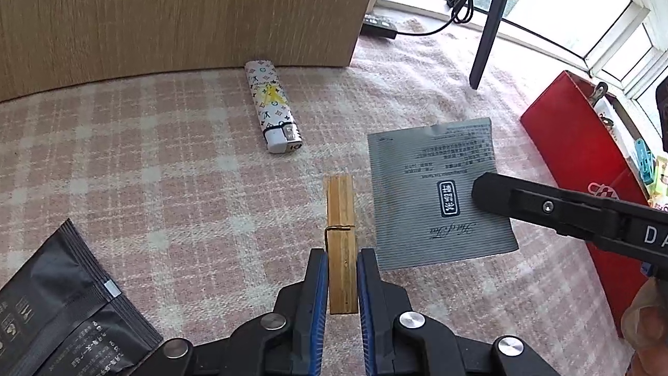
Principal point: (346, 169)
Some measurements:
> Determine the vector, in cm, from the camera's origin to the patterned lighter, with components along x right, y up, z forward.
[-4.2, 3.2, 19.7]
